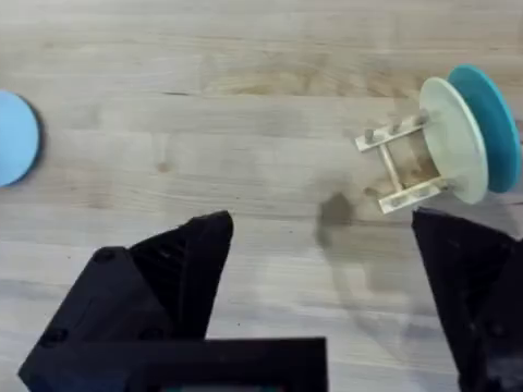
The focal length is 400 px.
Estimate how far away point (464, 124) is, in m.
0.30
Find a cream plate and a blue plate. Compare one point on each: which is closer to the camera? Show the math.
Cream plate: at (453, 139), depth ≈ 33.7 cm
Blue plate: at (1, 138), depth ≈ 47.7 cm
Comparison: 33.7 < 47.7
Closer: cream plate
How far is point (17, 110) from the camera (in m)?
0.47
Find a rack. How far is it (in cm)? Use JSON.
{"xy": [401, 167], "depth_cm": 41.3}
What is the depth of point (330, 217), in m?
0.42
